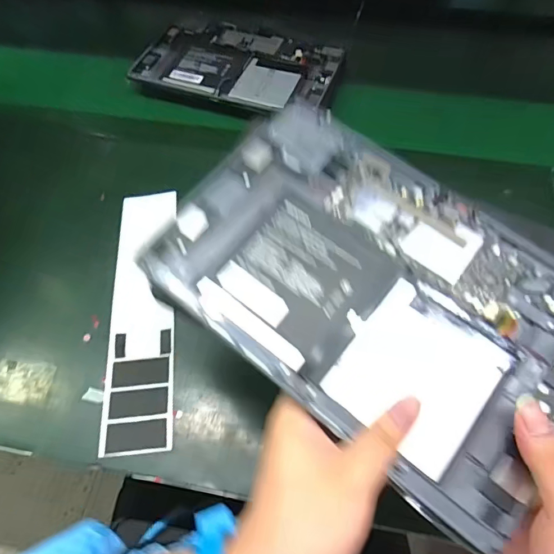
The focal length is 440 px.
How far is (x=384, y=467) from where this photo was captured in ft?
0.717

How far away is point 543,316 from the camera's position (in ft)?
0.851

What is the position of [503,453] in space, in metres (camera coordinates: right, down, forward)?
(0.120, 0.093, 0.231)

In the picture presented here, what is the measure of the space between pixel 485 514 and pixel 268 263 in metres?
0.178

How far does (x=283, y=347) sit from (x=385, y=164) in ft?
0.471

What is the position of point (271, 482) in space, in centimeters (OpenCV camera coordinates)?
(-0.3, 10.7, 22.6)

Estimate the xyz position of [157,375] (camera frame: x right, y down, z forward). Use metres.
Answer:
(-0.105, 0.087, 0.385)

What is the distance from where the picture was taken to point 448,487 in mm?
226

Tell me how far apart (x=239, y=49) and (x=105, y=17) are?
0.649 m

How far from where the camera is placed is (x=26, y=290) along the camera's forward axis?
0.706m

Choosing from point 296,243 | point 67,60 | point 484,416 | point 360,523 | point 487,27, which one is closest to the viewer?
point 360,523

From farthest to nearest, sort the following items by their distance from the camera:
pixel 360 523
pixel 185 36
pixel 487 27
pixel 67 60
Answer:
pixel 487 27 → pixel 67 60 → pixel 185 36 → pixel 360 523

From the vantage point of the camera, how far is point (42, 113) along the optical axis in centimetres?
56.9

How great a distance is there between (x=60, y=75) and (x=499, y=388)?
0.737 meters

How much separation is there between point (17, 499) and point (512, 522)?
114.8 centimetres

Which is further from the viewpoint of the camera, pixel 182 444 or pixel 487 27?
pixel 487 27

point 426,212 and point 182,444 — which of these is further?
point 182,444

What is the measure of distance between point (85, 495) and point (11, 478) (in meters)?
0.188

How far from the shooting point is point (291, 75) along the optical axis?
22.11 inches

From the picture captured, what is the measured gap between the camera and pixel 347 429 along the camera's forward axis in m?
0.231

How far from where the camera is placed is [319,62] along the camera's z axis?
57.4cm

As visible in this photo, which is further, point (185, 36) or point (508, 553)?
point (185, 36)

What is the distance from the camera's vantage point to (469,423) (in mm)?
241
